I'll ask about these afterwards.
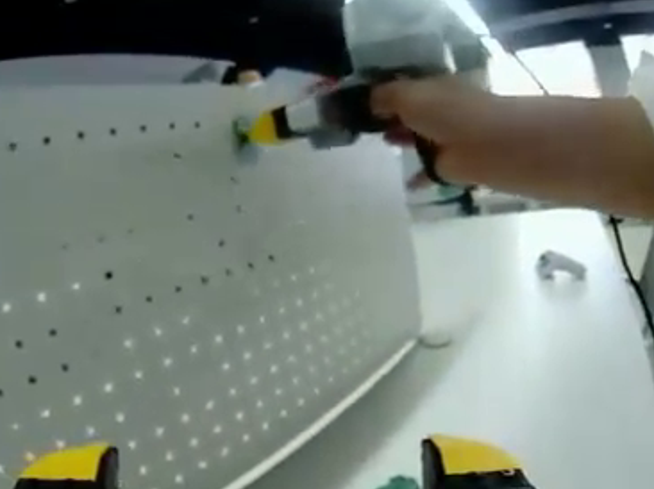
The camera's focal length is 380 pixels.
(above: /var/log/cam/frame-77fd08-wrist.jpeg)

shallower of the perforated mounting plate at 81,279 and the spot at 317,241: The perforated mounting plate at 81,279
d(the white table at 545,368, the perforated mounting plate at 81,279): 20.3 inches
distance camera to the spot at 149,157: 10.3 inches
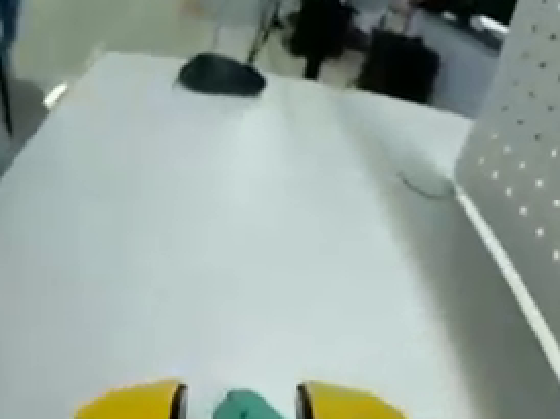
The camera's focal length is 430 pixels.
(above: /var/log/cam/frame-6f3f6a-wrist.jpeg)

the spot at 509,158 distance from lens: 12.8 inches
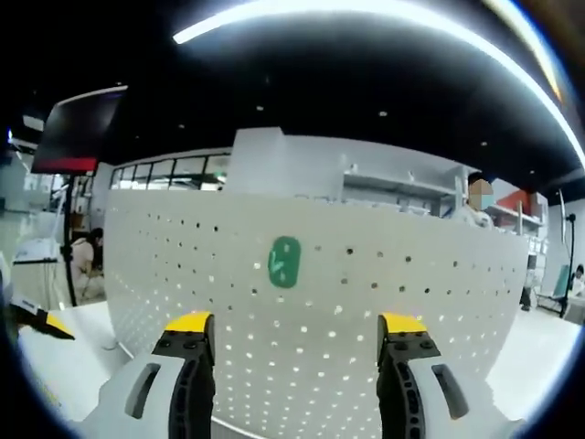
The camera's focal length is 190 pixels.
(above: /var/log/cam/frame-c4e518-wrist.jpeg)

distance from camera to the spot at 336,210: 6.2 inches
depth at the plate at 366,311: 5.7 inches
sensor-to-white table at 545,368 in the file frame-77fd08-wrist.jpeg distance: 16.5 inches
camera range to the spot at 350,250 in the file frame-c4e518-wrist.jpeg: 6.0 inches
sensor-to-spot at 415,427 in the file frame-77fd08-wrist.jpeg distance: 14.6 inches
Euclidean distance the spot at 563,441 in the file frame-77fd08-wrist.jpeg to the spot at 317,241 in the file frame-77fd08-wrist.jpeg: 13.2 inches
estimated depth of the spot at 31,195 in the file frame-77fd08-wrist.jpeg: 7.5 inches
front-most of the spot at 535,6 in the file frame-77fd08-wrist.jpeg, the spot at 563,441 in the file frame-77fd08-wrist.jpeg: The spot at 563,441 in the file frame-77fd08-wrist.jpeg
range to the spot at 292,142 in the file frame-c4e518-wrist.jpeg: 106.1 inches
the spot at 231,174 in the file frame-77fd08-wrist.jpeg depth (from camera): 12.7 inches
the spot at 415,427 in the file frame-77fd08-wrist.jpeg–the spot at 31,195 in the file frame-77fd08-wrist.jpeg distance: 16.2 inches
